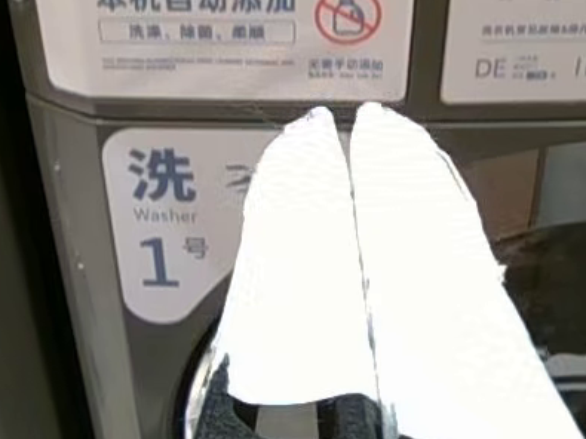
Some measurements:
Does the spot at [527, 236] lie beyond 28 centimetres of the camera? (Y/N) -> Y.
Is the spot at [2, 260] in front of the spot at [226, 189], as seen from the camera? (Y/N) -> N.
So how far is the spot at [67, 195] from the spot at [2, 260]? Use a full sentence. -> The straight-line distance between the spot at [67, 195] and the spot at [2, 260] is 9.6 centimetres.
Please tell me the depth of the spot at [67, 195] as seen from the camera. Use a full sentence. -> Seen from the camera, the spot at [67, 195] lies at a depth of 55.7 centimetres.
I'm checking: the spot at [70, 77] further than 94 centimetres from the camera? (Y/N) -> N.
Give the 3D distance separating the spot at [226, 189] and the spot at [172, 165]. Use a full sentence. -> Going straight from the spot at [226, 189] to the spot at [172, 165] covers 3.3 centimetres.
